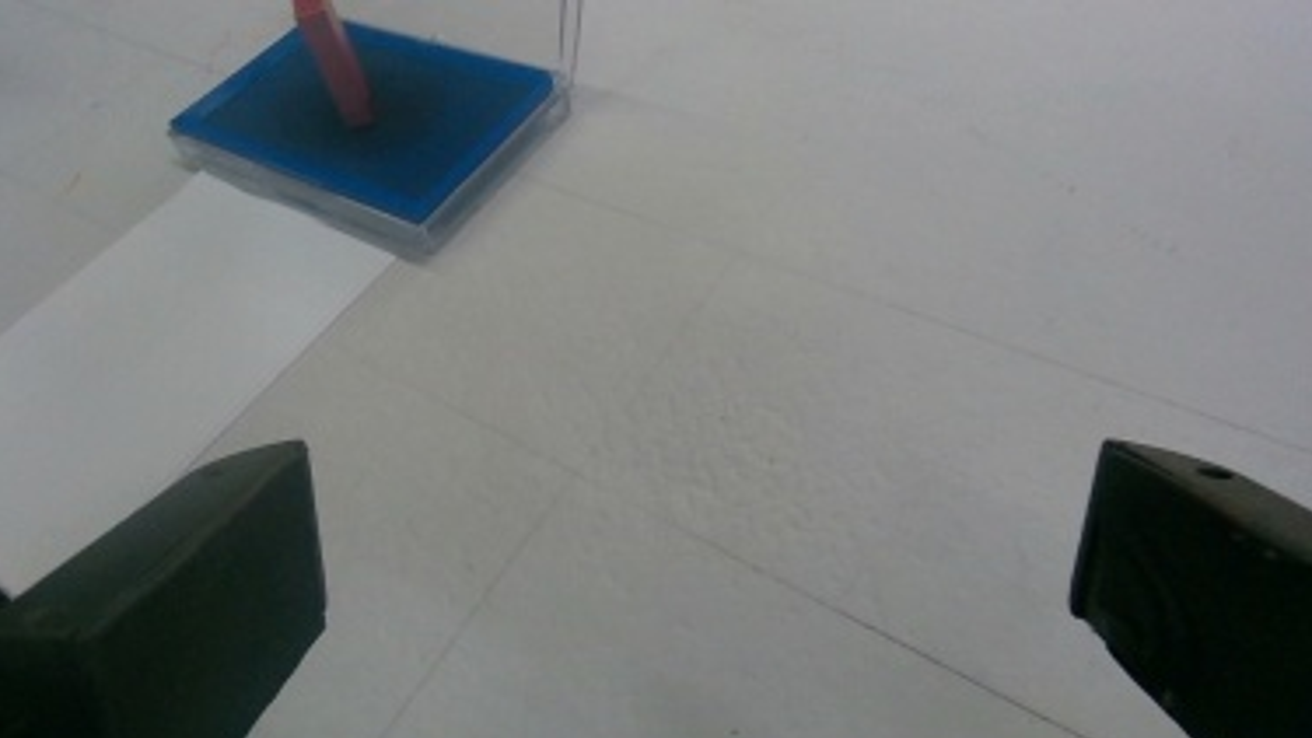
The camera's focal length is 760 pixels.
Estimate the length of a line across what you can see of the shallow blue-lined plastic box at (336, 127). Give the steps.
Real size: about 15.0 cm
Opposite edges: (173, 127), (551, 127)
Apparent size = 551 - 173 = 378 px
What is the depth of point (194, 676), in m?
0.066
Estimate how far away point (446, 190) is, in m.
0.254
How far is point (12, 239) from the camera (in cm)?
29.5
